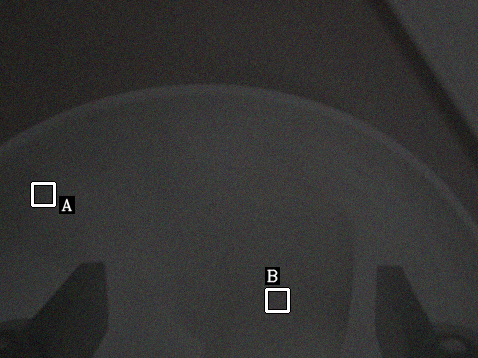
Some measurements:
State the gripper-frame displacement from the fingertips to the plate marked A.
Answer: Left 60 millimetres / up 35 millimetres / back 4 millimetres.
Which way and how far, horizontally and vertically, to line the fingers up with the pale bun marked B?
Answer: Right 12 millimetres / up 14 millimetres.
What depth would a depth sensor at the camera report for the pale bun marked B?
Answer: 134 millimetres.
